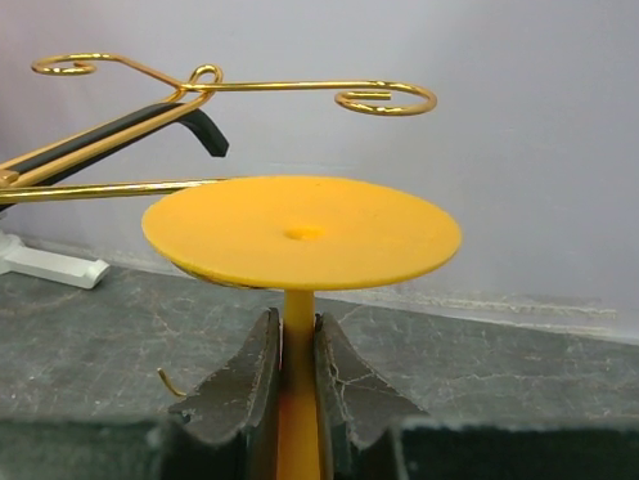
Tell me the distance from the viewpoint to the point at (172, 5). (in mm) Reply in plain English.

The photo places the point at (172, 5) at a depth of 460mm.

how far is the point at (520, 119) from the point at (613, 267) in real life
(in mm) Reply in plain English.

The point at (613, 267) and the point at (520, 119) sit about 172mm from each other.

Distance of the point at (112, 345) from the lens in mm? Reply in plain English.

The camera is separated from the point at (112, 345) by 508mm.

